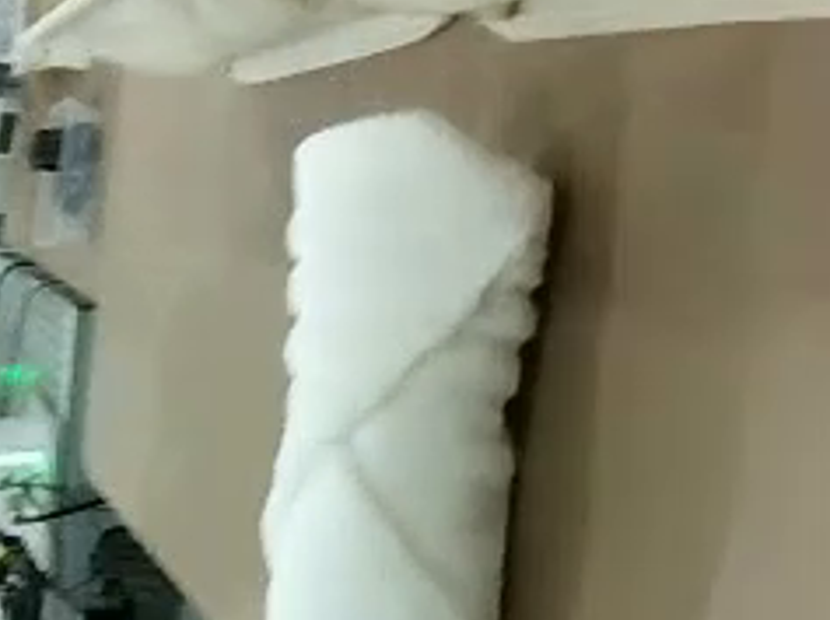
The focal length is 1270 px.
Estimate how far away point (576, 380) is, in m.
0.400
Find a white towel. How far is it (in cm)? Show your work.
Position in the image: (411, 443)
Opposite edges: (281, 436), (511, 459)
Apparent size = sqrt((511 - 281)**2 + (459 - 436)**2) = 231 px
Real size ~ 7.6 cm
Depth = focal length * real size / apparent size = 1270 * 7.6 / 231 = 41.8 cm
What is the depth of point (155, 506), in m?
0.839
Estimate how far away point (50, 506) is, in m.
1.913
